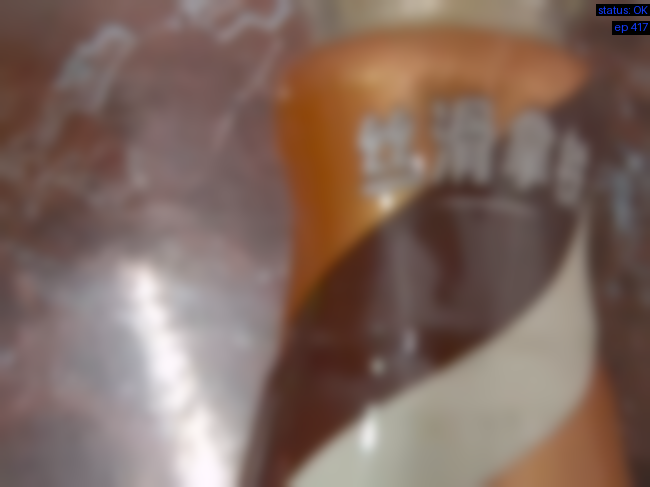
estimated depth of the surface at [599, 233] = 0.119 metres
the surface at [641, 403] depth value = 0.119 metres
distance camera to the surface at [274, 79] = 0.122 metres
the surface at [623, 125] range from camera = 0.118 metres
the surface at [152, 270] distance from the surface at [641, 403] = 0.101 metres
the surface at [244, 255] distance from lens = 0.124 metres
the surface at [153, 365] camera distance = 0.126 metres
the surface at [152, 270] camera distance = 0.125 metres
